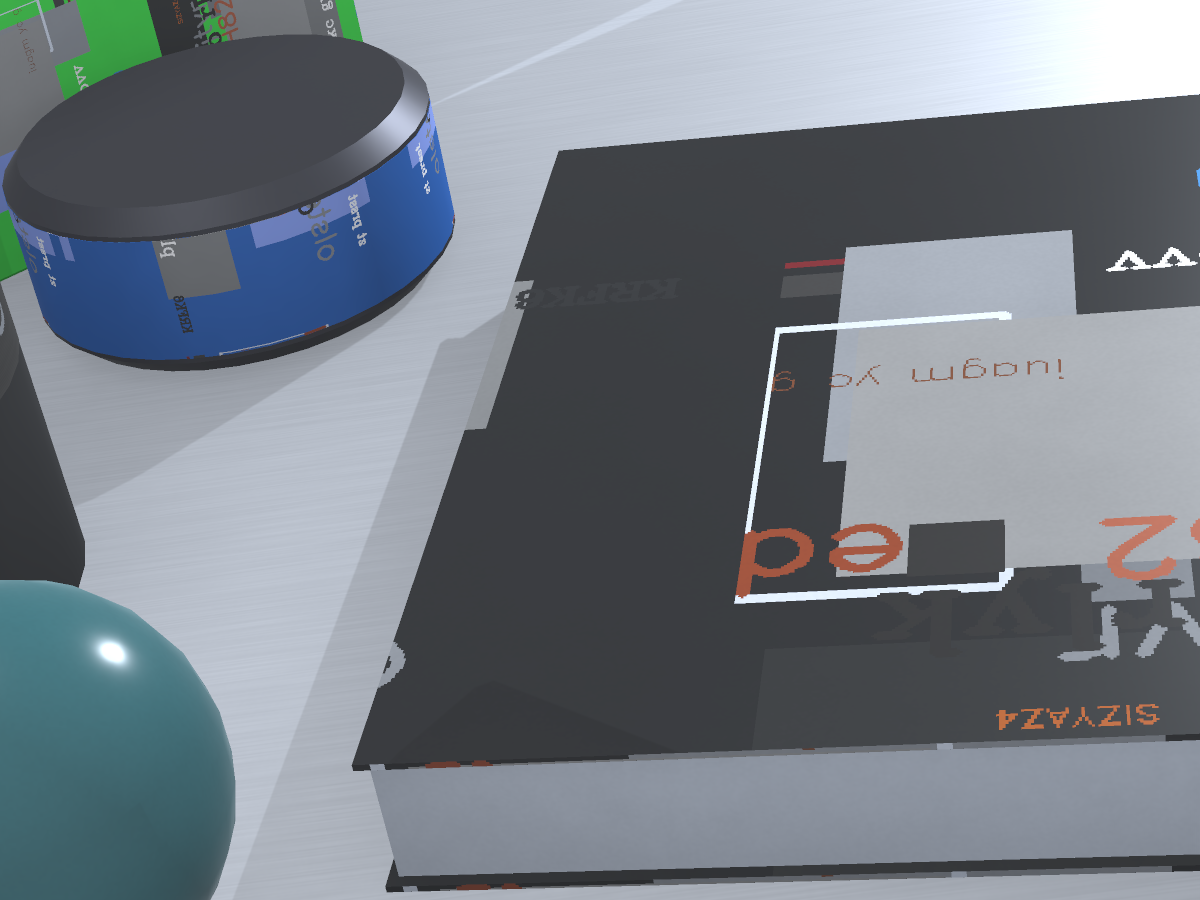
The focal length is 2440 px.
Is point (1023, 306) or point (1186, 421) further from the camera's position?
point (1023, 306)

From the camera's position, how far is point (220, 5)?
523 millimetres

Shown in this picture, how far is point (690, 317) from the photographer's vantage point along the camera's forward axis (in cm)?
40.5

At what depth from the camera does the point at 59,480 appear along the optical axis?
0.41 m

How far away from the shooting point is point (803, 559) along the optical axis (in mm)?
341

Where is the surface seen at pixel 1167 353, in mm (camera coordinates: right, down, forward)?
(86, -15, 372)

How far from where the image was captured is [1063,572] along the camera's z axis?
1.079 ft

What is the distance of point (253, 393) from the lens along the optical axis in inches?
17.85

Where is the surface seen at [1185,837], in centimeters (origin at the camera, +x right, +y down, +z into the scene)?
(7.4, 4.9, 30.9)

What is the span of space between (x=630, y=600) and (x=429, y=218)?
15.4 centimetres

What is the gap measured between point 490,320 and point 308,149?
47 mm

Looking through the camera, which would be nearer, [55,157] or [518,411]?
[518,411]

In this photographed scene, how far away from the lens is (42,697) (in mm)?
292

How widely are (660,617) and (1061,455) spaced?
6.5 centimetres

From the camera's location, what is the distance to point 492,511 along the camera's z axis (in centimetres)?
36.5

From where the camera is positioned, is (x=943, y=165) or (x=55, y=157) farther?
(x=55, y=157)
